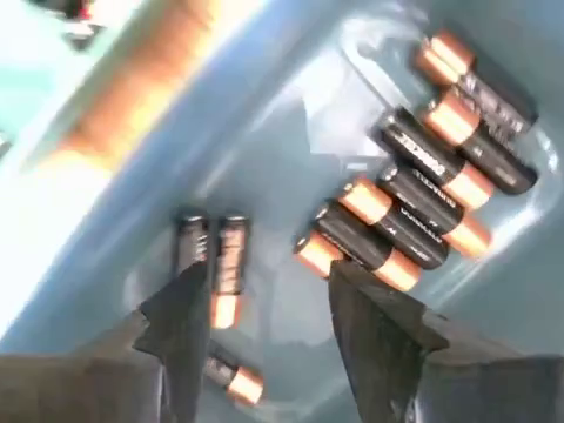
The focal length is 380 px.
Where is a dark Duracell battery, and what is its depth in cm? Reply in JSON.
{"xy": [449, 118], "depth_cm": 13.1}
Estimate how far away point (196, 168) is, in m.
0.148
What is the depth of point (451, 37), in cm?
12.8
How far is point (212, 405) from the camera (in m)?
0.174
